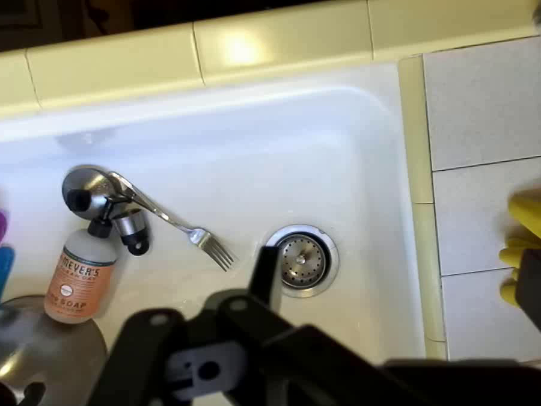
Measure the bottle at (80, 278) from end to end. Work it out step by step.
True span ≈ 15.3 cm
Edges: (65, 322), (103, 217)
Span in pixels = sqrt((103 - 65)^2 + (322 - 217)^2) = 112 px
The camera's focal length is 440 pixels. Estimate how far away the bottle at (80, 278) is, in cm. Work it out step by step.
Depth = focal length * true span / span in pixels = 440 * 15.3 / 112 = 60.1 cm
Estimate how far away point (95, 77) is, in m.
0.42
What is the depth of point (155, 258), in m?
0.63
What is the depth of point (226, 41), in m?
0.39
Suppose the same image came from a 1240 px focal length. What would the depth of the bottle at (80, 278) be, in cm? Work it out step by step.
Depth = focal length * true span / span in pixels = 1240 * 15.3 / 112 = 169.4 cm
